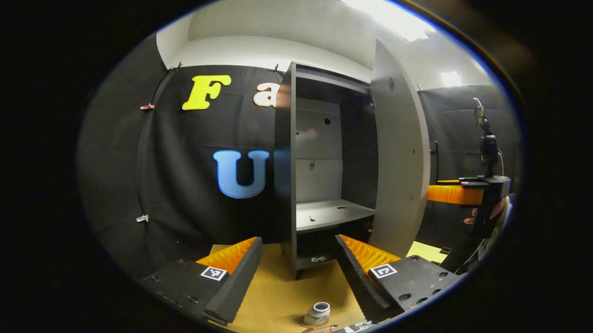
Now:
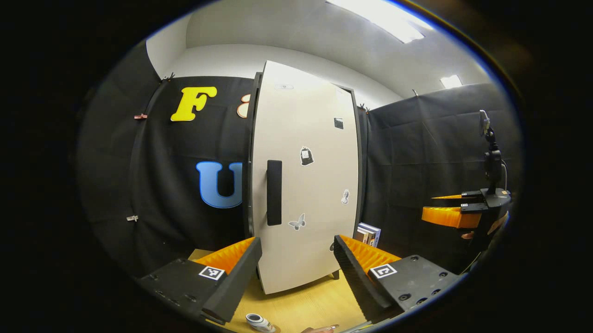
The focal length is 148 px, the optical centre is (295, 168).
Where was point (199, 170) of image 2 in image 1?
[216, 160]
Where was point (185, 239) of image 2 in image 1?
[201, 235]
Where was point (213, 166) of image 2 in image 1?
[231, 155]
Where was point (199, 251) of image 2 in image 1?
[218, 246]
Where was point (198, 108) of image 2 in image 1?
[212, 96]
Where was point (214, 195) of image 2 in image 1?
[233, 185]
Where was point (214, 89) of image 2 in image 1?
[228, 77]
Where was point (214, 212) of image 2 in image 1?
[234, 203]
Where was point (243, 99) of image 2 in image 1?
[259, 87]
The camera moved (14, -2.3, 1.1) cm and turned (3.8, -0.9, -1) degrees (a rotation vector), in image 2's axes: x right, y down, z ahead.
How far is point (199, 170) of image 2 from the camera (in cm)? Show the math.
Same point in image 1: (216, 160)
Lens distortion: too large to triangulate
Depth by eye ≈ 74.0 cm
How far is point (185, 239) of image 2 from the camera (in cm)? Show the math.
Same point in image 1: (201, 235)
Lens distortion: too large to triangulate
Depth by eye ≈ 65.8 cm
